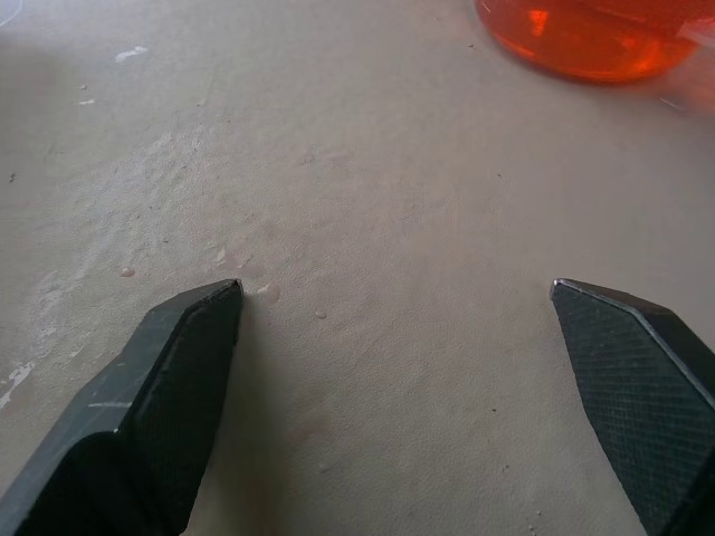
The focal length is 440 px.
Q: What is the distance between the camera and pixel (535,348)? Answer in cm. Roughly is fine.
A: About 10 cm.
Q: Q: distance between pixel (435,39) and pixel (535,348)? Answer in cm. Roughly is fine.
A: About 12 cm.
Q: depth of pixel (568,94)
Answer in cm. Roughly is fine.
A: About 15 cm.
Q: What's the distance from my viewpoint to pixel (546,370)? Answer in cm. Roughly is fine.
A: About 9 cm.
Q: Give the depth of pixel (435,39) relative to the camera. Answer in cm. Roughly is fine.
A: About 16 cm.
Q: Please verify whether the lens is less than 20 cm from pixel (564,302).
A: Yep.
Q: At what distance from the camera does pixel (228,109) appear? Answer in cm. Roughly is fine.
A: About 13 cm.
